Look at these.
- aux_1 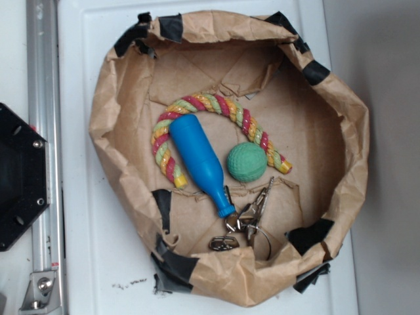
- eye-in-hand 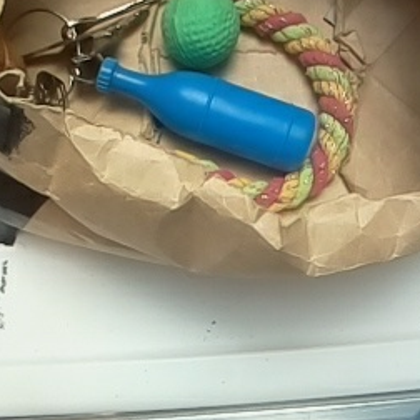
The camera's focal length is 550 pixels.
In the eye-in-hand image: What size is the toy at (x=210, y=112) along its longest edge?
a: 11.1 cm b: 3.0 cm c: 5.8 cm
a: 11.1 cm
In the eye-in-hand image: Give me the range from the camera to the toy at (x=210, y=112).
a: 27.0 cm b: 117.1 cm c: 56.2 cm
a: 27.0 cm
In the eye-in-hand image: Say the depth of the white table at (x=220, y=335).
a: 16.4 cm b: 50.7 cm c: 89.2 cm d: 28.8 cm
d: 28.8 cm
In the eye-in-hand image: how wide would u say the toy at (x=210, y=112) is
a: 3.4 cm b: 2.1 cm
a: 3.4 cm
